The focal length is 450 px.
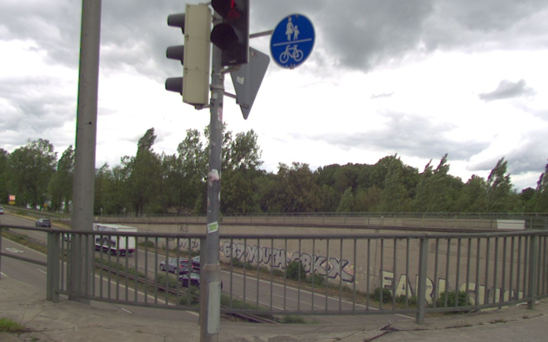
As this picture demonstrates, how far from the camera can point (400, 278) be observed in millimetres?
35942

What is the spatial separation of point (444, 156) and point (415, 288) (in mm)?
17073

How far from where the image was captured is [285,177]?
57.7 m

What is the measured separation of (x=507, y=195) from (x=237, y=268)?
90.3 ft

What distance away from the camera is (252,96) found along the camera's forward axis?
459 centimetres

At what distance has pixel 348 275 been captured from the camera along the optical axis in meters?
39.3

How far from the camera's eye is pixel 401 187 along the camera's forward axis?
1929 inches

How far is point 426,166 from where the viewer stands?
54486mm

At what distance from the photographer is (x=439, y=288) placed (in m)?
33.7

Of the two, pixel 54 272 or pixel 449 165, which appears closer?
pixel 54 272

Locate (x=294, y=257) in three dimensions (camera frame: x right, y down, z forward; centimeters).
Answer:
(198, 832, 4406)

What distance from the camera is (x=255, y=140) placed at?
258 feet

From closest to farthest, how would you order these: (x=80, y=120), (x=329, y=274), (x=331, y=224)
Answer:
(x=80, y=120), (x=329, y=274), (x=331, y=224)

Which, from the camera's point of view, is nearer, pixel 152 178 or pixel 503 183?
pixel 503 183

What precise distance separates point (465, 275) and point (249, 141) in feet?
168

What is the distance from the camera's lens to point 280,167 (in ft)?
194

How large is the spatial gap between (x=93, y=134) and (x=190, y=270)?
1440 inches

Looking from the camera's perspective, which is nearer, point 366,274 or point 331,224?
point 366,274

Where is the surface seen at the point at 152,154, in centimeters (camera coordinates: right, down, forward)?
(-2152, -280, 7925)

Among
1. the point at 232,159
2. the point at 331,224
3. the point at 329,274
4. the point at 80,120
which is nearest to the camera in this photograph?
the point at 80,120

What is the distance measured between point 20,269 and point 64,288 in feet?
31.8

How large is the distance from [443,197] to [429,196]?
8135 millimetres

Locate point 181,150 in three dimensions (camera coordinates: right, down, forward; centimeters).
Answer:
(-1651, -345, 7970)
